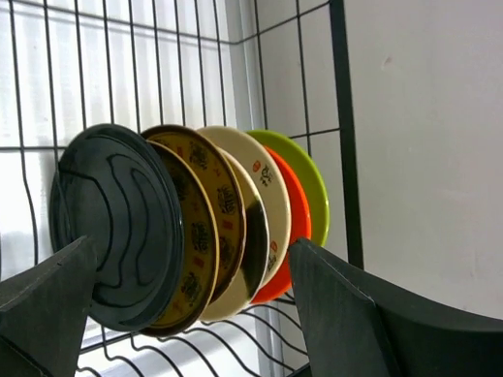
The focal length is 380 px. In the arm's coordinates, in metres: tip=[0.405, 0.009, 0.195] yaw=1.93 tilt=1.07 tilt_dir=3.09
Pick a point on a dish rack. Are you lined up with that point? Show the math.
Dish rack: pixel (125, 48)
Going straight down, the gripper lands at: (47, 232)
Error right in the picture ≈ 0.068 m
Error up in the picture ≈ 0.176 m
Picture right, in the arm's axes = (cos(yaw), sin(yaw)) = (cos(1.93), sin(1.93)) = (-0.352, 0.936)
Picture up, in the arm's axes = (-sin(yaw), cos(yaw)) = (-0.936, -0.352)
Move = error right × picture right + error up × picture up = 0.068 × (-0.352, 0.936) + 0.176 × (-0.936, -0.352) = (-0.189, 0.002) m
Target = tip + move = (0.405, 0.009) + (-0.189, 0.002) = (0.216, 0.011) m
Distance to move = √((-0.189)² + 0.002²) = 0.189 m
Lined up (within 0.02 m)? 0.189 ≥ 0.02, so no
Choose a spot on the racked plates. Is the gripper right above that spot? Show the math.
Racked plates: pixel (203, 223)
Going straight down, the gripper lands at: (47, 232)
Error right in the picture ≈ 0.074 m
Error up in the picture ≈ 0.007 m
Picture right, in the arm's axes = (cos(yaw), sin(yaw)) = (cos(1.93), sin(1.93)) = (-0.352, 0.936)
Picture up, in the arm's axes = (-sin(yaw), cos(yaw)) = (-0.936, -0.352)
Move = error right × picture right + error up × picture up = 0.074 × (-0.352, 0.936) + 0.007 × (-0.936, -0.352) = (-0.033, 0.067) m
Target = tip + move = (0.405, 0.009) + (-0.033, 0.067) = (0.372, 0.076) m
Distance to move = √((-0.033)² + 0.067²) = 0.075 m
Lined up (within 0.02 m)? 0.075 ≥ 0.02, so no
